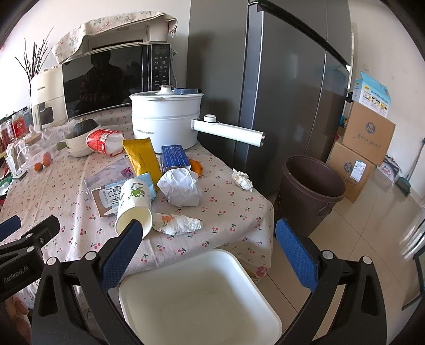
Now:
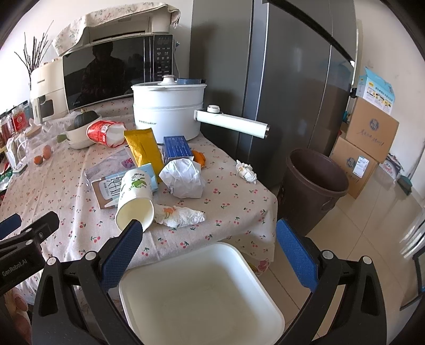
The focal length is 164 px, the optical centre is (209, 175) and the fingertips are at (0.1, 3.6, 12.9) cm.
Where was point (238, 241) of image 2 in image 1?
[235, 248]
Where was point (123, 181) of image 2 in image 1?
[122, 190]
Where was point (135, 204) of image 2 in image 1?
[134, 213]
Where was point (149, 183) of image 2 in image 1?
[147, 192]
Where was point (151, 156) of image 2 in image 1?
[149, 165]
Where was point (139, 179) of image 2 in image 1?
[138, 189]
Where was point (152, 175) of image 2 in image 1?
[150, 184]
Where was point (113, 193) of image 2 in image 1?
[112, 202]
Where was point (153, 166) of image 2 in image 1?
[151, 176]
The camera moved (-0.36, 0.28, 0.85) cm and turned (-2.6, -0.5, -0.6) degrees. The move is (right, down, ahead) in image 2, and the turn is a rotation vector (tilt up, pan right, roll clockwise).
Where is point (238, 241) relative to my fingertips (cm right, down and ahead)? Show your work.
Match in image 1: (235, 248)
Lens distortion: small
Without the rotation = (235, 248) rotated by (2.6, 0.5, 0.6) degrees = (235, 240)
Parallax in x = 235 − 238 = -3 px, too small to triangulate
Estimated depth ≈ 34.2 cm
Right of the camera ≈ 6.6 cm
Down from the camera ≈ 14.7 cm
Offset = (right, down, depth) − fingertips = (6.6, 14.7, 34.2) − (0.1, 3.6, 12.9) = (6.5, 11.1, 21.3) cm
Between the fingers? no
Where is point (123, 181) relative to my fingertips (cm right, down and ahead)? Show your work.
Match in image 1: (122, 190)
Lens distortion: too large to triangulate
Estimated depth ≈ 22.5 cm
Right of the camera ≈ -13.0 cm
Down from the camera ≈ 1.0 cm
Offset = (right, down, depth) − fingertips = (-13.0, 1.0, 22.5) − (0.1, 3.6, 12.9) = (-13.1, -2.6, 9.6) cm
Between the fingers? no
